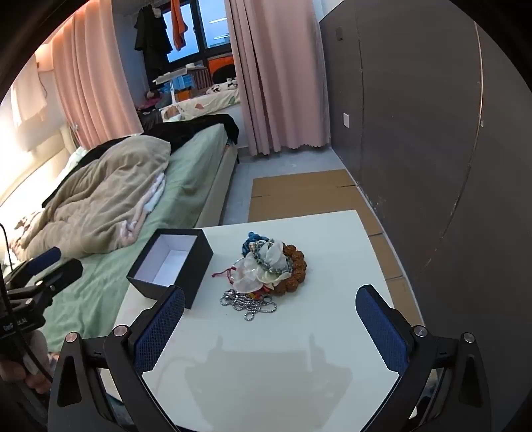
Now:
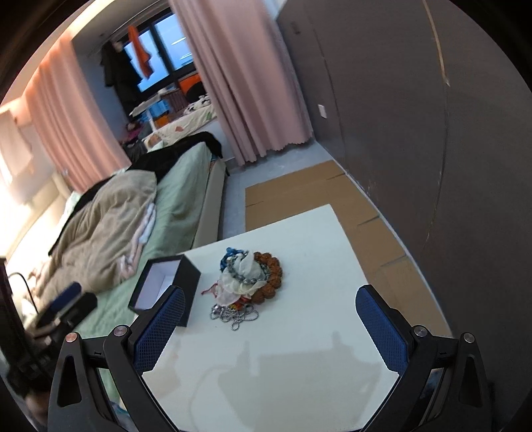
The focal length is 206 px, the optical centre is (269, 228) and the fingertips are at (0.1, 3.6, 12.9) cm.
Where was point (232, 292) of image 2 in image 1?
[255, 279]
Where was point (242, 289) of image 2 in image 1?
[266, 278]
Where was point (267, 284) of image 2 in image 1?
[292, 277]
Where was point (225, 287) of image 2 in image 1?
[247, 274]
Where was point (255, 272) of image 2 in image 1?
[281, 263]
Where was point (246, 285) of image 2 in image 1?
[270, 274]
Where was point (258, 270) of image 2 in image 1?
[284, 261]
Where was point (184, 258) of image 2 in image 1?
[201, 234]
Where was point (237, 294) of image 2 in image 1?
[260, 282]
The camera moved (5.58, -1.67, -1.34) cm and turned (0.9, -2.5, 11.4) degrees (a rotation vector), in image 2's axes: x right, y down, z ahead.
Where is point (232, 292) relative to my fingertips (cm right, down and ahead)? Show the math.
Match in image 1: (255, 279)
Lens distortion: small
Without the rotation = (255, 279) rotated by (-0.9, 2.5, -11.4) degrees = (275, 283)
Disparity in x = 275 - 232 = 43 px
Pixels from centre = 275 - 269 = 6 px
Depth = (focal length · move right - pixels from centre · move ahead) / disparity = (206 · 5.58 - 6 · (-1.34)) / 43 = (1149.48 - (-8.04)) / 43 = 1157.52 / 43 = 26.9 cm
Right of the camera ≈ -5.1 cm
Down from the camera ≈ 8.8 cm
Offset = (right, down, depth) - fingertips = (-5.1, 8.8, 26.9) - (0.1, 3.6, 12.9) = (-5.2, 5.2, 14.0) cm
Between the fingers? no
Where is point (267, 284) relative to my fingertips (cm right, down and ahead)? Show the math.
Match in image 1: (292, 277)
Lens distortion: small
Without the rotation = (292, 277) rotated by (-0.9, 2.5, -11.4) degrees = (311, 274)
Disparity in x = 311 - 267 = 44 px
Pixels from centre = 311 - 269 = 42 px
Depth = (focal length · move right - pixels from centre · move ahead) / disparity = (206 · 5.58 - 42 · (-1.34)) / 44 = (1149.48 - (-56.28)) / 44 = 1205.76 / 44 = 27.4 cm
Right of the camera ≈ -0.2 cm
Down from the camera ≈ 7.7 cm
Offset = (right, down, depth) - fingertips = (-0.2, 7.7, 27.4) - (0.1, 3.6, 12.9) = (-0.3, 4.1, 14.5) cm
Between the fingers? no
